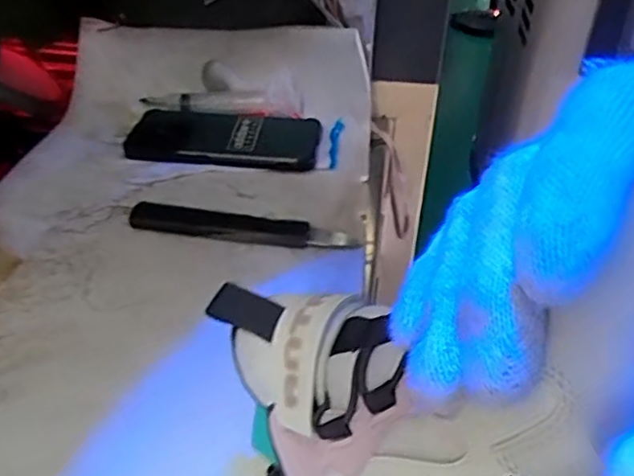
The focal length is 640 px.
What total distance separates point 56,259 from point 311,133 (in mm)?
252

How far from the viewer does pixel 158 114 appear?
0.600 m

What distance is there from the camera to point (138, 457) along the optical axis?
0.315m

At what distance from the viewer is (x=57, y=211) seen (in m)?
0.486

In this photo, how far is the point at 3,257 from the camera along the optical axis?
433 mm

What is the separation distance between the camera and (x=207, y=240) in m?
0.465

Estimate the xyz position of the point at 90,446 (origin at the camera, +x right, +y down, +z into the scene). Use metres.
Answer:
(-0.113, 0.104, 0.317)

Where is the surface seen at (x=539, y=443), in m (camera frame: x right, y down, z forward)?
(0.051, 0.047, 0.147)

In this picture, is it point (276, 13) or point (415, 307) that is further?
point (276, 13)

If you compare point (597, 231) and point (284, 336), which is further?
point (284, 336)

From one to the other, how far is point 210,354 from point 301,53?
338 millimetres

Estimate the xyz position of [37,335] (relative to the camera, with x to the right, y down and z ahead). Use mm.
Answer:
(-167, 58, 379)

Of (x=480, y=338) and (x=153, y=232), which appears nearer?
(x=480, y=338)

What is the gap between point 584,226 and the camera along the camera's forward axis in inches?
4.99

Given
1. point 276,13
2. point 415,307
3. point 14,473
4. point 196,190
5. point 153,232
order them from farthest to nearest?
point 276,13 > point 196,190 > point 153,232 > point 14,473 > point 415,307

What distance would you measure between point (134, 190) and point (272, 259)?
0.477 feet

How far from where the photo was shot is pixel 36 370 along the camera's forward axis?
35.9 centimetres

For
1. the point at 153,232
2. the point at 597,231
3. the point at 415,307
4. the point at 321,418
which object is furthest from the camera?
the point at 153,232

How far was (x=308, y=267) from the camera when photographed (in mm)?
440

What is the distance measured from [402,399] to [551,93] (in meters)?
0.596

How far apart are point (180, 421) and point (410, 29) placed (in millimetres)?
449

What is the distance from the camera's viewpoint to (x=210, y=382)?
0.355m

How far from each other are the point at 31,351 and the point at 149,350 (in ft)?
0.220
